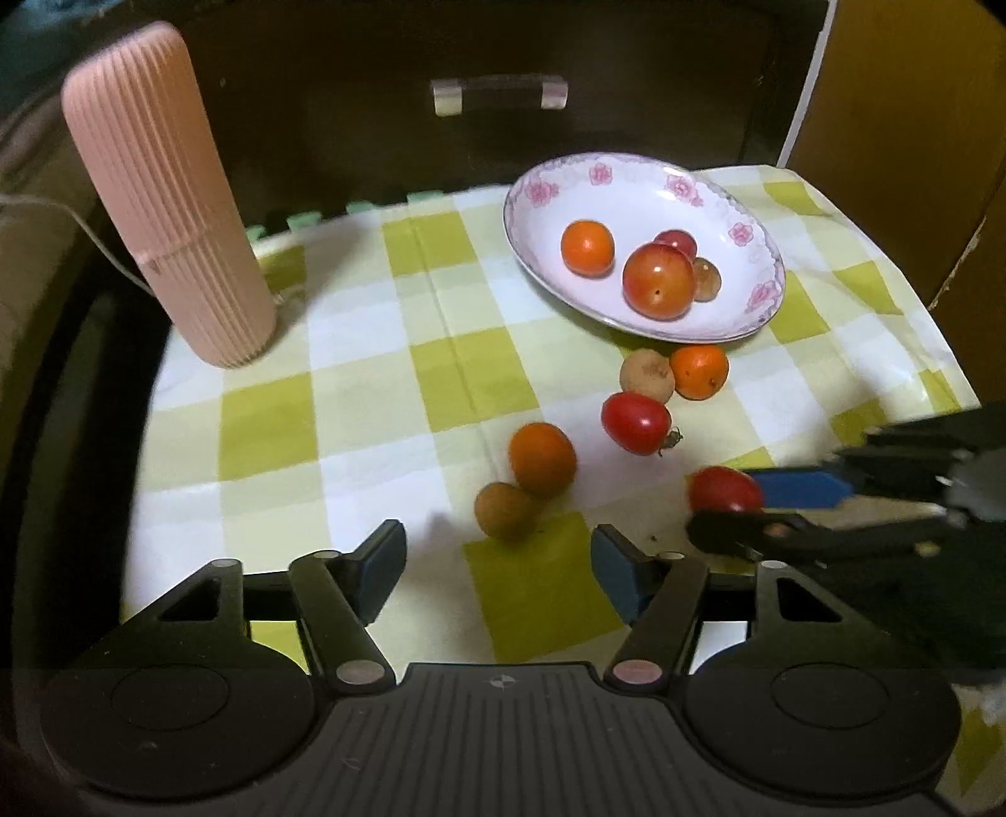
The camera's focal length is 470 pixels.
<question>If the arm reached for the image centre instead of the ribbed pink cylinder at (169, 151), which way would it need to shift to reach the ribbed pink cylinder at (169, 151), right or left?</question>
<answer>left</answer>
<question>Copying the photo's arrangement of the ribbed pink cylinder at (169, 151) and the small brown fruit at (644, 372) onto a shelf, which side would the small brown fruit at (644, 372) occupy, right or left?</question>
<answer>right</answer>
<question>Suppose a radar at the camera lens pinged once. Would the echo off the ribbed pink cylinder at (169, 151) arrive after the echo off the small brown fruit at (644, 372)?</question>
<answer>no</answer>
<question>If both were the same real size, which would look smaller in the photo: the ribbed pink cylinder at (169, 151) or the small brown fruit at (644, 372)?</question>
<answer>the small brown fruit</answer>
